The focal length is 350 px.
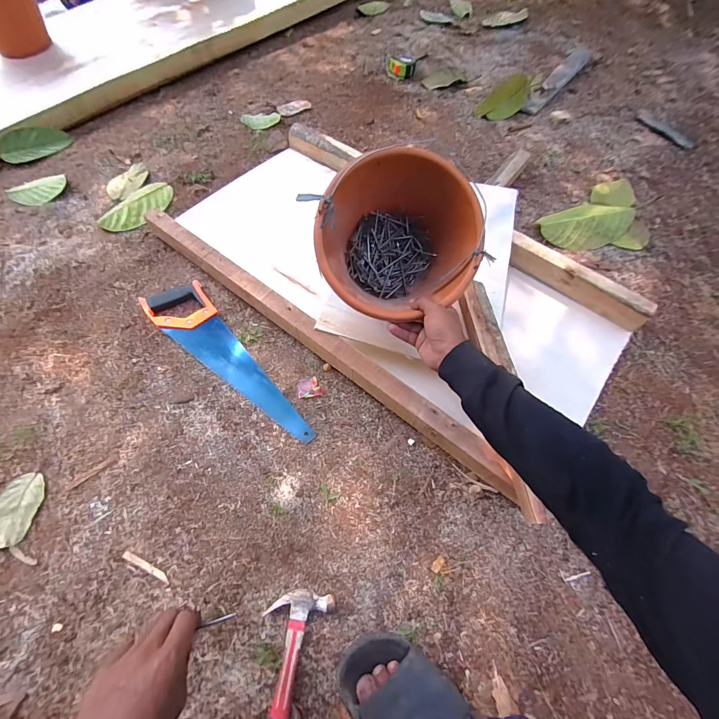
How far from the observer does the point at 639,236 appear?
85.7cm

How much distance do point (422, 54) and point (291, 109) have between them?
57.6 cm

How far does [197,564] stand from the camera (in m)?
0.54

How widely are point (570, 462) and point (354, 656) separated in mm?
386

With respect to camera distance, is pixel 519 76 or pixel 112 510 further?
pixel 519 76

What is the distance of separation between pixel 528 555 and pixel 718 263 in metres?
0.87

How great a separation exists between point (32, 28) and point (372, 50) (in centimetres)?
106.9

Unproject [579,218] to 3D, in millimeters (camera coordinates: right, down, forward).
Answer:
(533, -343, 858)

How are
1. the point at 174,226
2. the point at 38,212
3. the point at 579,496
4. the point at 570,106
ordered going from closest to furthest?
the point at 579,496
the point at 174,226
the point at 38,212
the point at 570,106

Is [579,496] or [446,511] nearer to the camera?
[579,496]

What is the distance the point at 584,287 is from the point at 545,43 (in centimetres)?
116.7

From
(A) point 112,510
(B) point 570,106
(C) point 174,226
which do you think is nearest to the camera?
(A) point 112,510

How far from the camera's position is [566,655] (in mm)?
506

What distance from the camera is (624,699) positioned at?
48.8cm

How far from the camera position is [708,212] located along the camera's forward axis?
3.037ft

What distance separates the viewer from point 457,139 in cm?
104.6

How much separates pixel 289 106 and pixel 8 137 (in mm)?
767

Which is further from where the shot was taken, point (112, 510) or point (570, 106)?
point (570, 106)

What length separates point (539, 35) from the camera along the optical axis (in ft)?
4.32

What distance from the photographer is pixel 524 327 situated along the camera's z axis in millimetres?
738

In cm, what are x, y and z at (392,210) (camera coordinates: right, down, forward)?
(5.9, -26.4, 62.9)

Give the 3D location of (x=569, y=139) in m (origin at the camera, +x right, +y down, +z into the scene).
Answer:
(0.614, -0.642, 1.034)

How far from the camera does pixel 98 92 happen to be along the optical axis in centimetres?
105.6
